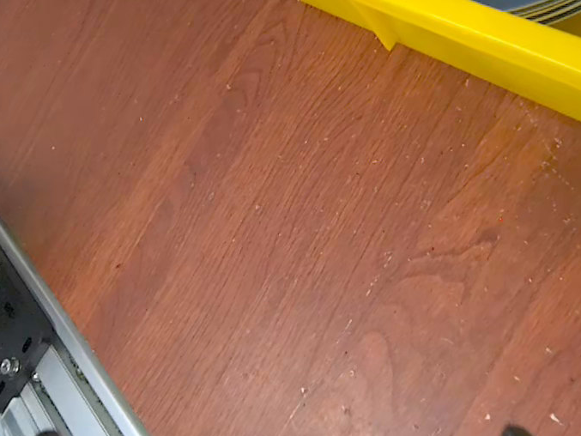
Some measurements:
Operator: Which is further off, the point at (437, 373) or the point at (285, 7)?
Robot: The point at (285, 7)
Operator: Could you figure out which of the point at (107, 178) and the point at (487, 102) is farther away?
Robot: The point at (107, 178)
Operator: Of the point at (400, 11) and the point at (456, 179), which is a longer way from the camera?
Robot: The point at (456, 179)
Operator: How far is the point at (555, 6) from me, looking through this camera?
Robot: 0.256 m
